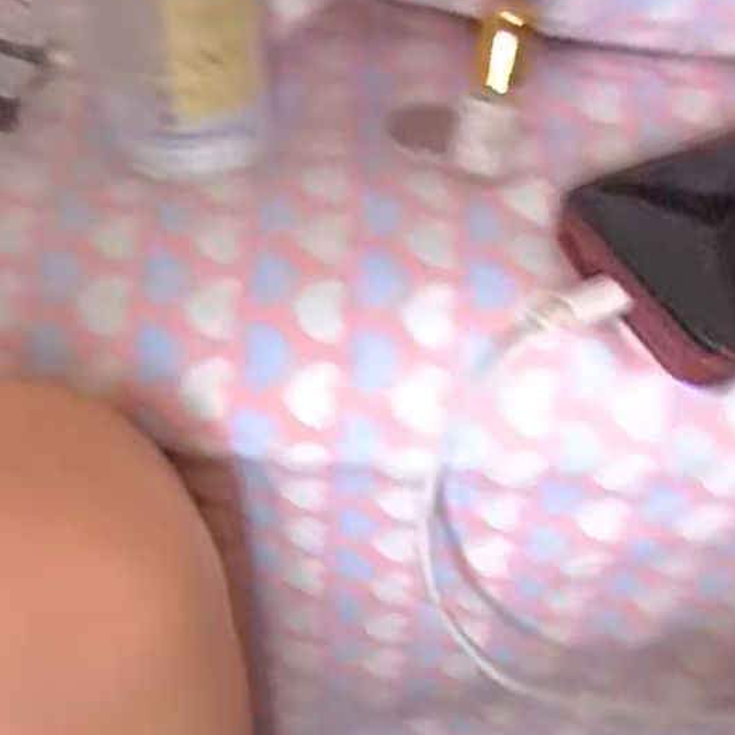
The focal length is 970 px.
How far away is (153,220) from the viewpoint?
0.30 metres

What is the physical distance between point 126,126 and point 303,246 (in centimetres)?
8.8

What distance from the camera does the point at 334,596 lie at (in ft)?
1.15

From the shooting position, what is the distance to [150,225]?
0.980 feet

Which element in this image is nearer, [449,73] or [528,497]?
[528,497]

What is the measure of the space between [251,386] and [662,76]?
194mm

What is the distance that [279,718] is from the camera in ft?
1.36

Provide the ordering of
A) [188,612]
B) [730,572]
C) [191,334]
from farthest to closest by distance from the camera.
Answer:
[730,572], [191,334], [188,612]

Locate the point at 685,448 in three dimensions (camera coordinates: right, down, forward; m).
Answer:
(0.091, 0.024, 0.284)

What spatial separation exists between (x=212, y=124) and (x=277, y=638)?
19.2 cm

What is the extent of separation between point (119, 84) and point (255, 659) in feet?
0.72

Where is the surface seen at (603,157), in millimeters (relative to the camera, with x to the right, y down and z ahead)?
(77, -67, 332)

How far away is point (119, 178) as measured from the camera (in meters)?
0.32

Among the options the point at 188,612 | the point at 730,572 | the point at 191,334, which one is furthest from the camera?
the point at 730,572

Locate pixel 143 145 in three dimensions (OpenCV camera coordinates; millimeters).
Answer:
(-76, -73, 332)

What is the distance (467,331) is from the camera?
0.938 feet

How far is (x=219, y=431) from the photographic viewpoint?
0.945 ft

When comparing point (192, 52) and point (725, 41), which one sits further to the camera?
point (725, 41)

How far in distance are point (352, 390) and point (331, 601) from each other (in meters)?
0.10

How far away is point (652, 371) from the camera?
0.28 metres

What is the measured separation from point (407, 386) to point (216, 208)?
8.4 cm

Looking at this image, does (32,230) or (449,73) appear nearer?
(32,230)

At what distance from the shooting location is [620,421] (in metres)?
0.28
